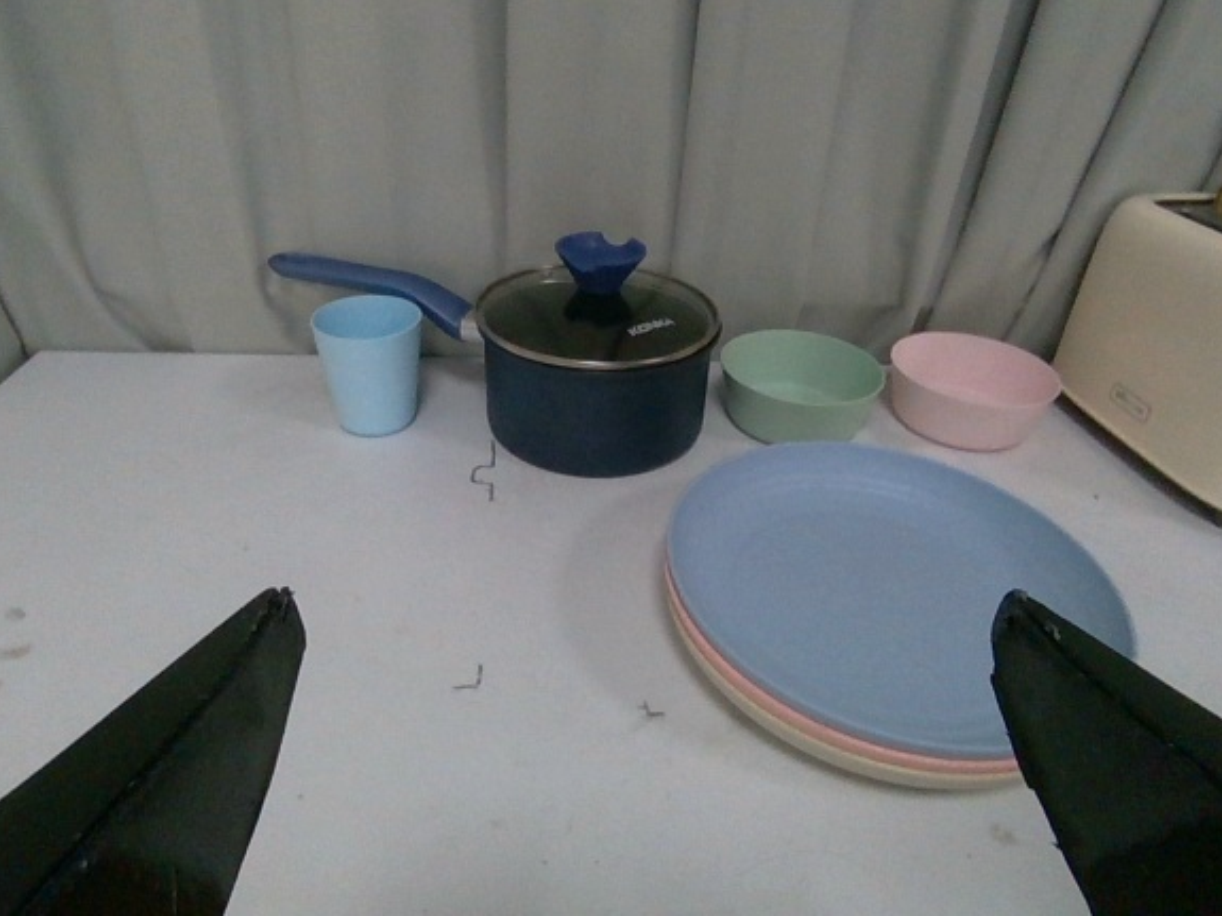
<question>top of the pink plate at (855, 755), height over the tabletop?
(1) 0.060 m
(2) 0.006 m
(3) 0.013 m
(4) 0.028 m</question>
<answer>(4) 0.028 m</answer>
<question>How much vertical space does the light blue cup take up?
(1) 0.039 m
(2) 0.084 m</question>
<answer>(2) 0.084 m</answer>
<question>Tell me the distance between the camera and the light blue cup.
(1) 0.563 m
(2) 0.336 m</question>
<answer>(1) 0.563 m</answer>
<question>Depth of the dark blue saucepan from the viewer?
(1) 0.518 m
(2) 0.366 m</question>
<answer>(1) 0.518 m</answer>
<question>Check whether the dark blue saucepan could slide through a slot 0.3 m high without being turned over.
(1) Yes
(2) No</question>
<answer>(1) Yes</answer>
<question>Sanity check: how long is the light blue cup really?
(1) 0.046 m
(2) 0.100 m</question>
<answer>(2) 0.100 m</answer>
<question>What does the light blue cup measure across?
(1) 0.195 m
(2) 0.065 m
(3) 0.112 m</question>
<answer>(2) 0.065 m</answer>
